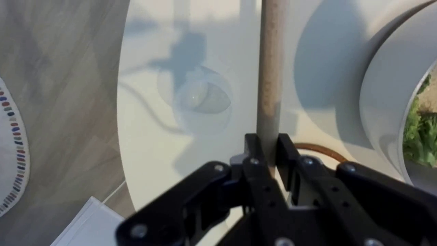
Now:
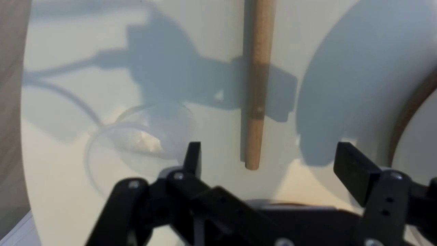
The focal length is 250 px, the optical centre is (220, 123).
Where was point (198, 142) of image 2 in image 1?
on the gripper
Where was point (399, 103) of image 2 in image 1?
[361, 60]
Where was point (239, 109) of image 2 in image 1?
[253, 75]
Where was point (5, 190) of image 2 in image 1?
[64, 186]
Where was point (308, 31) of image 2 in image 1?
[293, 19]
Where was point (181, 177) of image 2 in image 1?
on the gripper
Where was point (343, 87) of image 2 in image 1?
[321, 53]
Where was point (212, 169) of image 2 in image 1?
[239, 120]
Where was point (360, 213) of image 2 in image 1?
[347, 144]
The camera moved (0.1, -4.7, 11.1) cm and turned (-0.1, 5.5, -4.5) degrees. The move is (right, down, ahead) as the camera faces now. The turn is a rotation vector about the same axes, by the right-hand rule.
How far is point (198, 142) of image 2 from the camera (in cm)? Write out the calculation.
Same point in image 1: it moves with the camera, so can't triangulate
Depth by eye ≈ 15.3 cm
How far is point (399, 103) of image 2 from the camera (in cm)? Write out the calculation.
Same point in image 1: (361, 60)
Lens distortion: small
Without the rotation = (361, 60) rotated by (0.1, -5.5, 4.5) degrees = (335, 72)
Disparity in x = 335 - 399 = -64 px
Pixels from centre = 335 - 220 = 115 px
Depth = (focal length * move right - pixels from centre * move ahead) / disparity = (250 * 0.1 - 115 * 11.1) / (-64) = (25 - 1276.5) / (-64) = -1251.5 / (-64) = 19.6 cm
